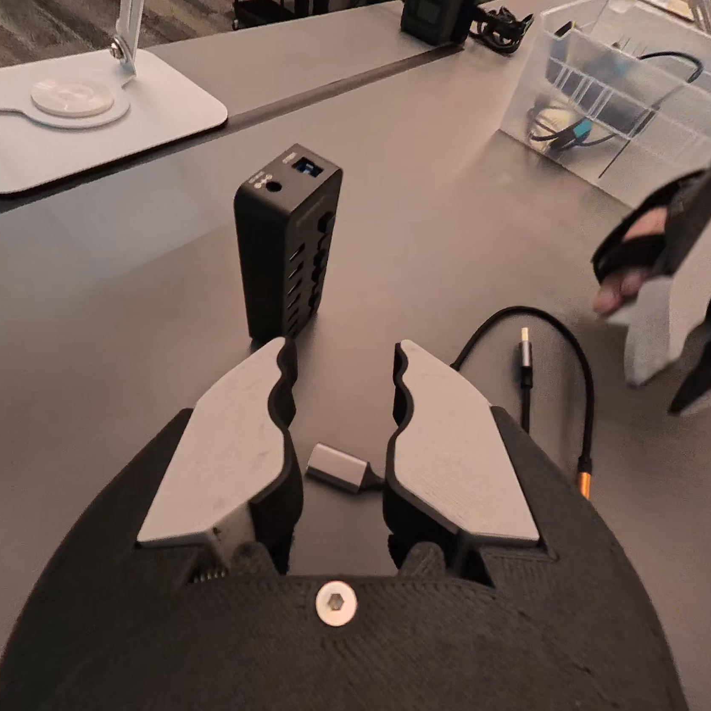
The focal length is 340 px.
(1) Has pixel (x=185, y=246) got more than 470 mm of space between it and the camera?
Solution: No.
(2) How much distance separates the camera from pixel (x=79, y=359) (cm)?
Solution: 20 cm.
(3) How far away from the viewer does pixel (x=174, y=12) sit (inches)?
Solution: 81 in.
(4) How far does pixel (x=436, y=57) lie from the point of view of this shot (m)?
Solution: 0.52 m.
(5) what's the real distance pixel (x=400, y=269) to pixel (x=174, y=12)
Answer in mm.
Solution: 2840 mm.
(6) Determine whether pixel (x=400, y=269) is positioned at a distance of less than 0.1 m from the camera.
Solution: No.
